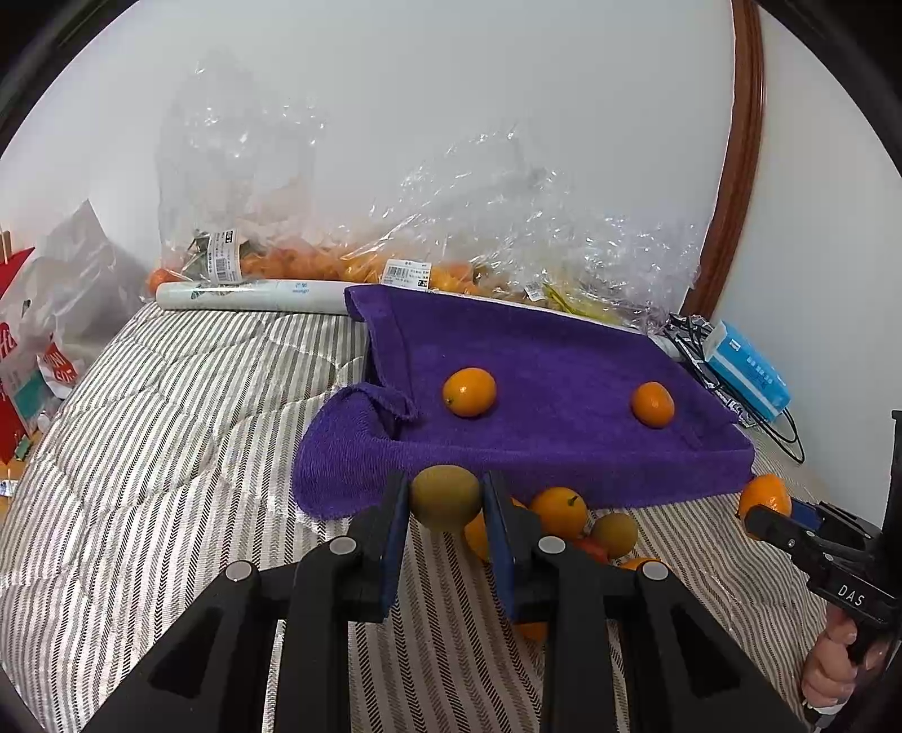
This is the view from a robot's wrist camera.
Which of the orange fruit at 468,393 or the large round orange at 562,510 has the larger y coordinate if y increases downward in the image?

The large round orange

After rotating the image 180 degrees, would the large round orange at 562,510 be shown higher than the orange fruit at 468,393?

Yes

